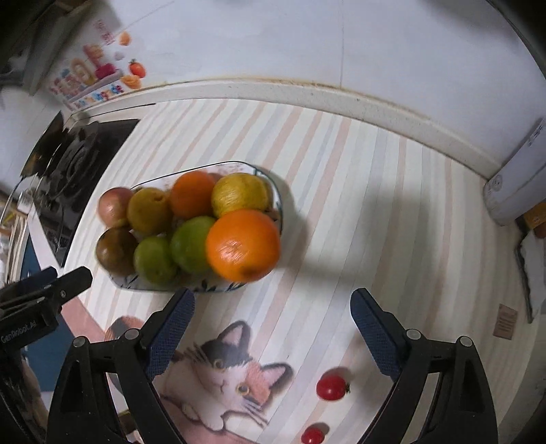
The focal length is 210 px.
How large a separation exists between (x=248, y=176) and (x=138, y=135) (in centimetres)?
35.5

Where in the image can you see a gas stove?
[68, 164]

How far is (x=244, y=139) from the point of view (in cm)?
29.5

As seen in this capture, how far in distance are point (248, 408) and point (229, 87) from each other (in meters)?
0.48

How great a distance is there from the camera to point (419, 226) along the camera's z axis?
0.21 meters

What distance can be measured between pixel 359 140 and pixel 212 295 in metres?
0.28

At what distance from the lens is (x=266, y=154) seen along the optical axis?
0.28 meters

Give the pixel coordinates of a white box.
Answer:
(512, 191)

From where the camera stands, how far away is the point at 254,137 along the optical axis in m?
0.29

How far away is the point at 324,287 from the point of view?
21.4cm

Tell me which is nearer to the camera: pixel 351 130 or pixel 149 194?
pixel 149 194

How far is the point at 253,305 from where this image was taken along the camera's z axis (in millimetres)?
219

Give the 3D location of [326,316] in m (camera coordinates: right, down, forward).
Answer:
(0.057, 0.088, 0.204)

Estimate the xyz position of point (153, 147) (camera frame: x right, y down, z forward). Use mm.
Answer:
(-224, -161, 332)

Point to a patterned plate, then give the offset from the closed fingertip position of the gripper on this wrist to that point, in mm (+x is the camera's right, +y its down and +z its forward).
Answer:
[278,202], offset (6, -69, 92)

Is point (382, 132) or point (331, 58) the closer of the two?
point (331, 58)

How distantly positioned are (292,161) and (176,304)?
232mm

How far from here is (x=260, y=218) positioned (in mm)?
169

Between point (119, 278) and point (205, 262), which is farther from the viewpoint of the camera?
point (119, 278)

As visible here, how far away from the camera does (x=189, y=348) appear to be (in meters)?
0.21
